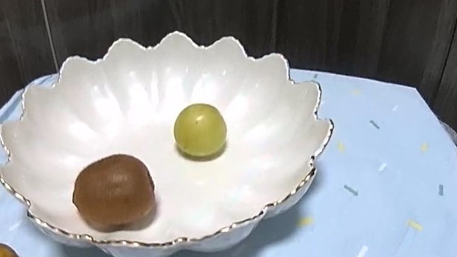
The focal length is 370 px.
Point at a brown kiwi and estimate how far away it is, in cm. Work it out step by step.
Location: (115, 196)
Edges: (78, 210), (151, 176)
Span in pixels = sqrt((151 - 78)^2 + (210 - 176)^2) = 81 px
Actual span ≈ 6.0 cm
Depth = focal length * actual span / span in pixels = 370 * 6.0 / 81 = 27.4 cm
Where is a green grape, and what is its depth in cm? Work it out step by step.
Location: (198, 129)
Edges: (200, 103), (200, 158)
Span in pixels = 158 - 103 = 55 px
Actual span ≈ 4.8 cm
Depth = focal length * actual span / span in pixels = 370 * 4.8 / 55 = 32.3 cm
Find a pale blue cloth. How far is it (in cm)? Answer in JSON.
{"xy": [394, 202], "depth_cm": 30.4}
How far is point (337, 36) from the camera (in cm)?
58.4
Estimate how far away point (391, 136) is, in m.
0.37
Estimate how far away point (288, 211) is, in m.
0.30
